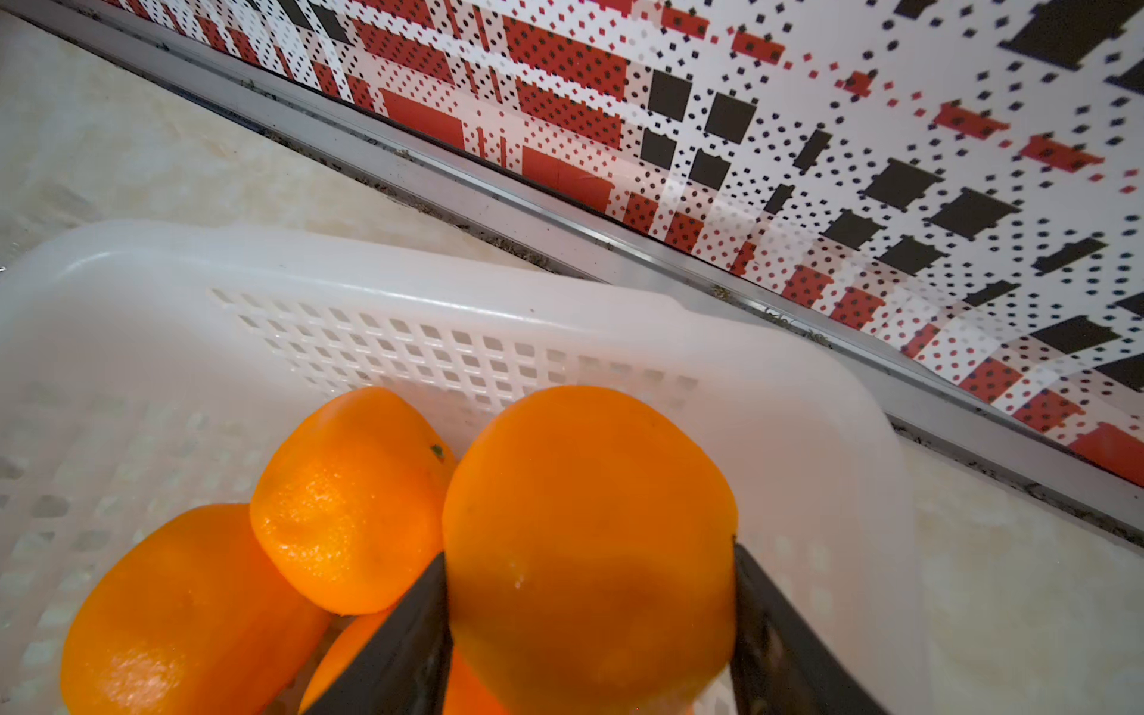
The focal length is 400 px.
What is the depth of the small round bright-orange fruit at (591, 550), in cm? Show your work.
Physical size ≈ 6.3 cm
Opposite edges: (445, 550), (733, 550)
Size in pixels = 733 − 445 = 288 px
Depth = focal length × physical size ÷ size in pixels = 400 × 6.3 ÷ 288 = 8.8 cm
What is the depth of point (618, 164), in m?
0.235
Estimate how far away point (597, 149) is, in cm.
23.3
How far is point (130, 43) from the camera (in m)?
0.329
